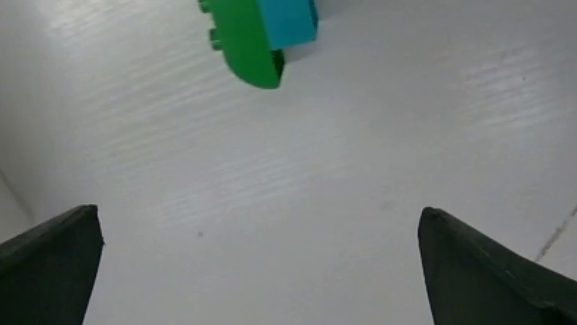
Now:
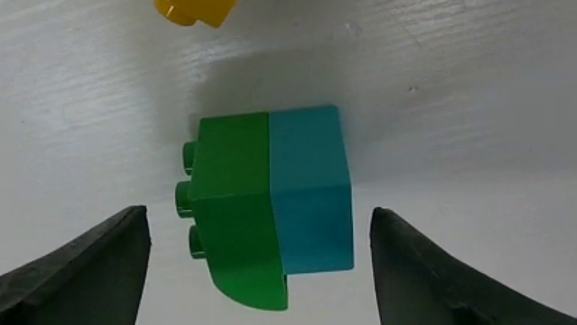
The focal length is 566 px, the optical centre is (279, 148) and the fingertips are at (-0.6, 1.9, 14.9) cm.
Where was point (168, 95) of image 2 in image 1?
out of view
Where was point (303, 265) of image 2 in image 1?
[284, 37]
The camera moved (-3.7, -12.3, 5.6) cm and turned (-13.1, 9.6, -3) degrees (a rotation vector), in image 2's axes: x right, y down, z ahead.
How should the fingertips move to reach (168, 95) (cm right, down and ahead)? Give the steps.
Match in image 1: out of view, so can't triangulate
Depth ≈ 15.0 cm
Right of the camera = (x − centre x) × depth / focal length = (168 − 279) × 15.0 / 566 = -2.9 cm
Down from the camera = (y − centre y) × depth / focal length = (95 − 148) × 15.0 / 566 = -1.4 cm
From the fingertips = (right, down, depth) − fingertips = (-2.9, -1.4, 15.0) − (-0.6, 1.9, 14.9) = (-2.3, -3.3, 0.1) cm
Is that point where the fingertips would close? no
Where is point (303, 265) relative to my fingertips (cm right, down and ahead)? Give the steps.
Match in image 1: (284, 37)
Lens distortion: small
Corrected for the turn = (284, 37) rotated by (13.1, -9.6, 3) degrees = (195, -111)
Disparity in y = -111 − 265 = -376 px
Pixels from centre = -111 − 148 = -259 px
Depth = (focal length × move down − pixels from centre × move ahead) / disparity = (566 × (-12.3) − (-259) × 5.6) / (-376) = (-6961.8 − (-1450.4)) / (-376) = -5511.4 / (-376) = 14.7 cm
Right of the camera = (x − centre x) × depth / focal length = (303 − 279) × 14.7 / 566 = 0.6 cm
Down from the camera = (y − centre y) × depth / focal length = (265 − 148) × 14.7 / 566 = 3.0 cm
From the fingertips = (right, down, depth) − fingertips = (0.6, 3.0, 14.7) − (-0.6, 1.9, 14.9) = (1.2, 1.1, -0.2) cm
Is that point where the fingertips would close? yes
